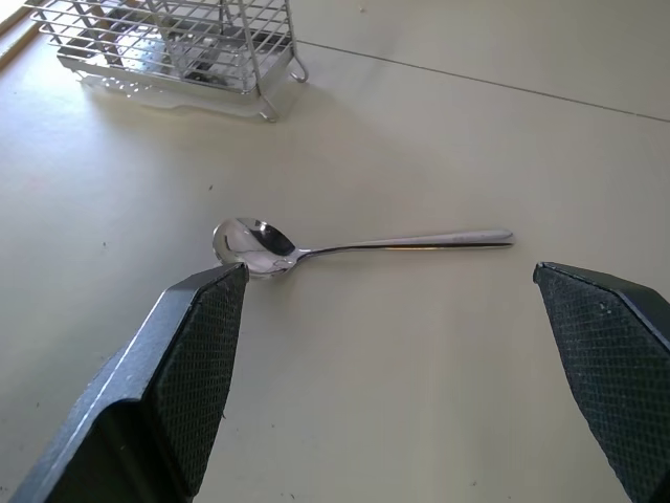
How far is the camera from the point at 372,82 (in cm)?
34.4

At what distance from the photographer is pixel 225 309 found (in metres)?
0.09

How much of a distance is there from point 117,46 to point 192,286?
1.165 ft

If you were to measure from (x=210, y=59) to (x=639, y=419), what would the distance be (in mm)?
350

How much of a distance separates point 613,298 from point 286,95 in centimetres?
31.2

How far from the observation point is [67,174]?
309 mm

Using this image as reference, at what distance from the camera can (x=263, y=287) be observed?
9.22 inches

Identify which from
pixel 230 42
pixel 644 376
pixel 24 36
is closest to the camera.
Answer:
pixel 644 376

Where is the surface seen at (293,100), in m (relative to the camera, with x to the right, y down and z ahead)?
(-0.030, -0.123, 0.336)

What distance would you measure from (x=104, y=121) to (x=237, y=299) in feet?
1.06

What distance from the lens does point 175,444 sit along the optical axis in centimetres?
6.2

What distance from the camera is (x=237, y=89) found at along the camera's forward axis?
1.046 ft

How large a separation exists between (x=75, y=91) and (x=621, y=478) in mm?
457

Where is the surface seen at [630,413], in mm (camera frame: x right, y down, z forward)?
(51, 27, 69)

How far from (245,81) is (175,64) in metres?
0.06

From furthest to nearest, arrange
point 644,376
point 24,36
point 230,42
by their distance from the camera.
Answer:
1. point 24,36
2. point 230,42
3. point 644,376

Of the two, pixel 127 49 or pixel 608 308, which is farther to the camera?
pixel 127 49

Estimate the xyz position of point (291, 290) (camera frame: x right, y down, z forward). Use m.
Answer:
(-0.022, 0.022, 0.231)

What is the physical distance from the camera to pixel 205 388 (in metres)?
0.07

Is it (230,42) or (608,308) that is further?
(230,42)

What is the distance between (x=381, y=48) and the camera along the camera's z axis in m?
0.37

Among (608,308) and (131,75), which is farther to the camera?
(131,75)

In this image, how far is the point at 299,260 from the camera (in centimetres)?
24.2
